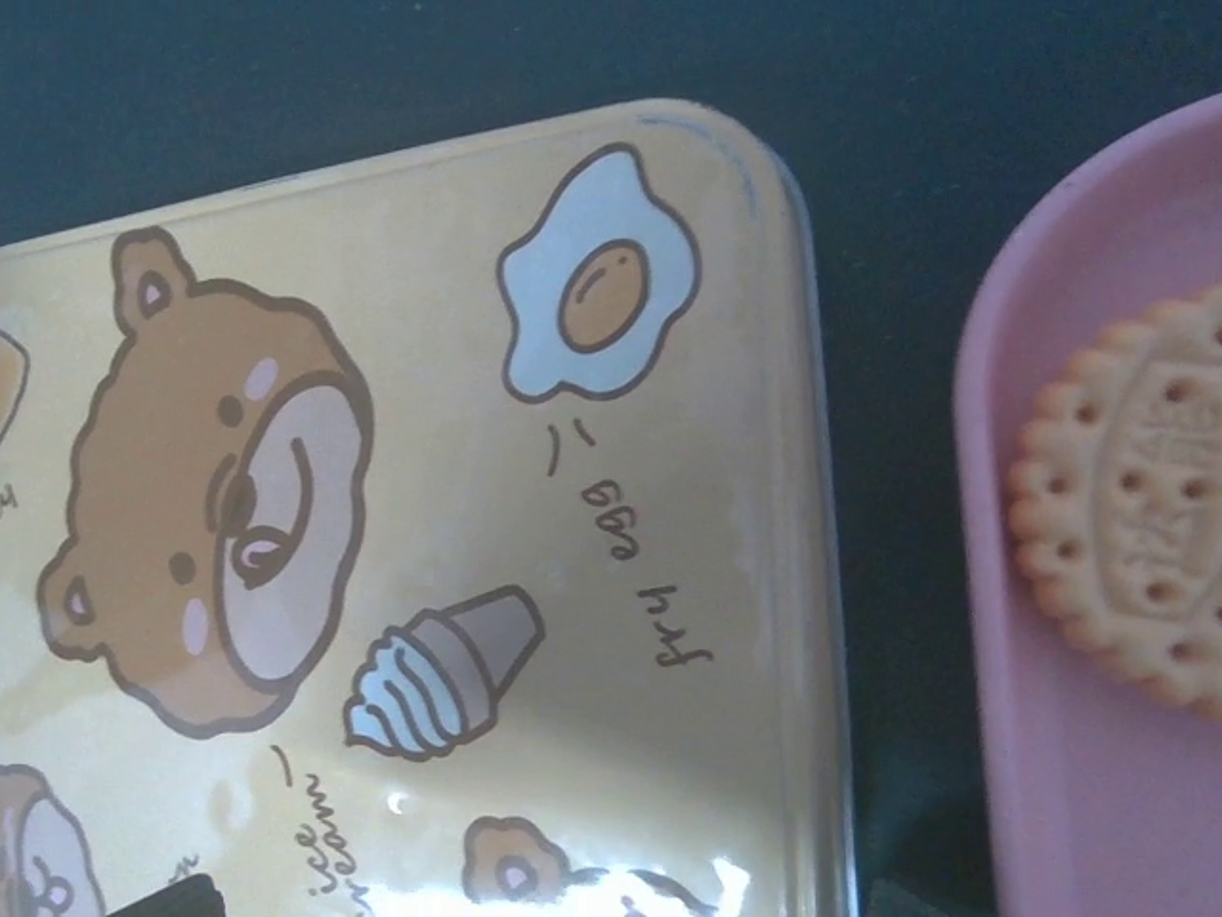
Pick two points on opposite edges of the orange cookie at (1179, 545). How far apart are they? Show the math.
Real span: about 4.3 cm
Endpoints: (1179, 300), (1179, 703)
Span in pixels = 703 - 300 = 403 px
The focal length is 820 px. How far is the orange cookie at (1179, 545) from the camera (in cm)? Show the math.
Distance = focal length * real span / span in pixels = 820 * 4.3 / 403 = 8.7 cm
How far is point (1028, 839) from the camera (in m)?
0.093
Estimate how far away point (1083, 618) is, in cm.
9.0
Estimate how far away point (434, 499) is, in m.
0.131
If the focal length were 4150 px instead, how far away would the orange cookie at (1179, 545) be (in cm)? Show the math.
Distance = focal length * real span / span in pixels = 4150 * 4.3 / 403 = 44.3 cm
